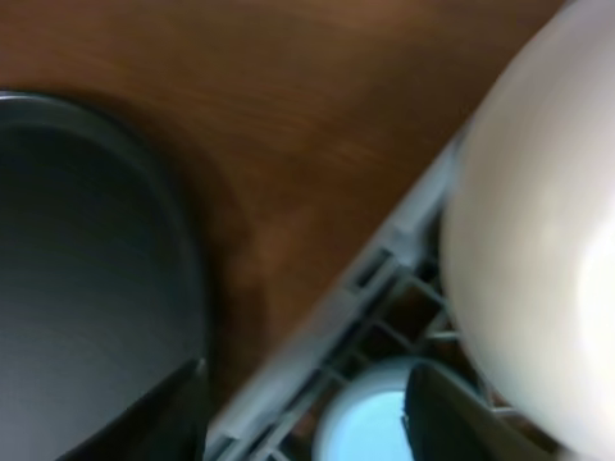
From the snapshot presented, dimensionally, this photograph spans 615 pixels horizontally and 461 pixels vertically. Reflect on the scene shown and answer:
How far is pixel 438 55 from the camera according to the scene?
0.29 metres

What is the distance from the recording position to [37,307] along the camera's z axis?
10.84 inches

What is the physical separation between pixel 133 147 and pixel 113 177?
0.03 meters

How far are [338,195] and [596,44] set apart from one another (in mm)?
158

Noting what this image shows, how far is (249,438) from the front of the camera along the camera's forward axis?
0.24 metres

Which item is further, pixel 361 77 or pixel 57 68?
pixel 57 68

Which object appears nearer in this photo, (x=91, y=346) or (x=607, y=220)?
(x=607, y=220)

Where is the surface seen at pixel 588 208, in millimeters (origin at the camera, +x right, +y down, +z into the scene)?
(80, -6, 117)

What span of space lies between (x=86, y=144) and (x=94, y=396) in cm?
17.8

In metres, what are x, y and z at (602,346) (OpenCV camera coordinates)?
(0.080, 0.032, 0.112)

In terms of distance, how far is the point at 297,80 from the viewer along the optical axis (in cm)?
29.8

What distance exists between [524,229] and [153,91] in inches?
11.18

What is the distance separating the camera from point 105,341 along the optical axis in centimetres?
26.2

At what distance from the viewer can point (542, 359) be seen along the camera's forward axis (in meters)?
0.12

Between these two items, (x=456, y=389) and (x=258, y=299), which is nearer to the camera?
(x=456, y=389)

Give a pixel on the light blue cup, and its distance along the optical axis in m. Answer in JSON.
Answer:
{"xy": [365, 420], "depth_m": 0.197}

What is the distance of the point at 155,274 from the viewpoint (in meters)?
0.27

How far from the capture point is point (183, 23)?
0.33 m

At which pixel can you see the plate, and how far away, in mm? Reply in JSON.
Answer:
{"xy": [606, 231], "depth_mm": 115}
